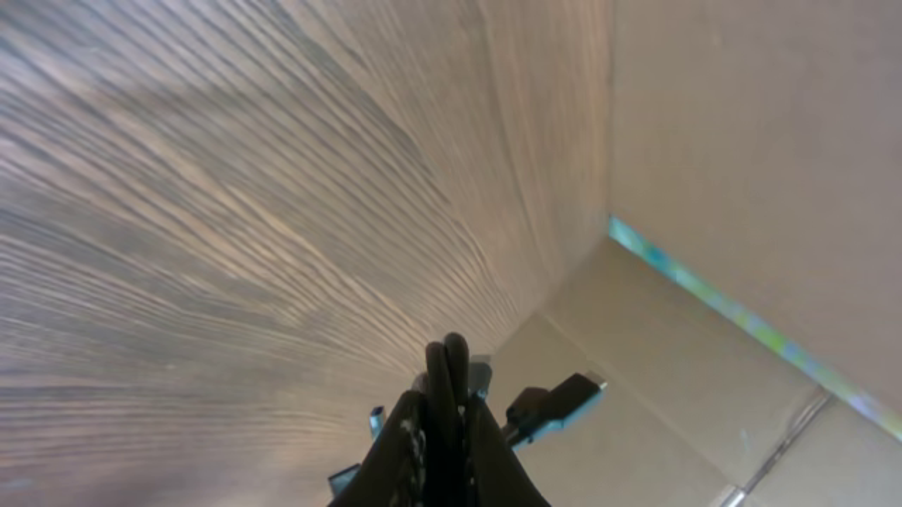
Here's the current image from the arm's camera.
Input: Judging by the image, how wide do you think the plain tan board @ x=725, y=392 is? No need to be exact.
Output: 199 mm
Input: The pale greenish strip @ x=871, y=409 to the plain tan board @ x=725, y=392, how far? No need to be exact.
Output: 199 mm
